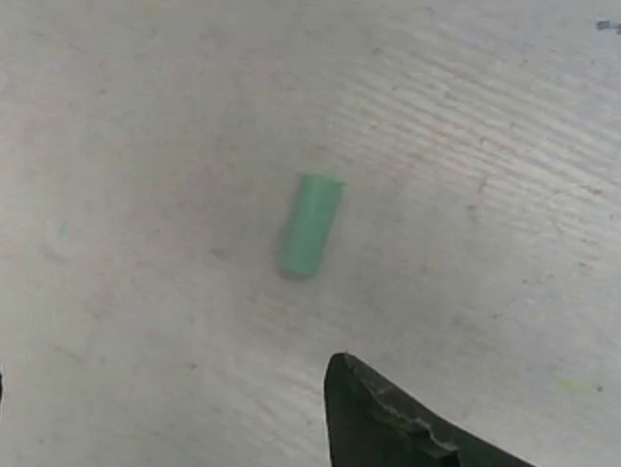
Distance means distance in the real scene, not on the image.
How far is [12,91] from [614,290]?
0.203m

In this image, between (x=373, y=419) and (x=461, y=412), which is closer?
(x=373, y=419)

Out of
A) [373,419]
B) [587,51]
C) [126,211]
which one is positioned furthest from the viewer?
[126,211]

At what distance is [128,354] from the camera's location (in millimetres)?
253

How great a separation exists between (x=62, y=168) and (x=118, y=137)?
0.076ft

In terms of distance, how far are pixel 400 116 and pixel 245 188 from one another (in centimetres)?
5.2

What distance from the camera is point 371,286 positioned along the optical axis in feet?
0.790

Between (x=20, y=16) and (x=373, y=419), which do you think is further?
(x=20, y=16)

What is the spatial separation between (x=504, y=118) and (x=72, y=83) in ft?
0.455

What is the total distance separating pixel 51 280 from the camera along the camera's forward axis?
0.839ft

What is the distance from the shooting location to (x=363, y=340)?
0.793 ft

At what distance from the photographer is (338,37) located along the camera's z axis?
0.240 meters

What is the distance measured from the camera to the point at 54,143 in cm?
25.4

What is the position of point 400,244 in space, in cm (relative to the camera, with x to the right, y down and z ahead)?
(2.7, 0.4, 23.9)

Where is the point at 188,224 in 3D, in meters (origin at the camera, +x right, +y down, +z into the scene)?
(-0.041, -0.003, 0.248)

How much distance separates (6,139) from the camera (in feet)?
0.840

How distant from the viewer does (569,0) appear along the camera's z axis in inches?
9.08

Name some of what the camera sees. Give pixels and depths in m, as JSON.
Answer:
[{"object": "loose green pen cap", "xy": [309, 224], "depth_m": 0.239}, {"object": "white table", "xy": [537, 45], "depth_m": 0.232}]
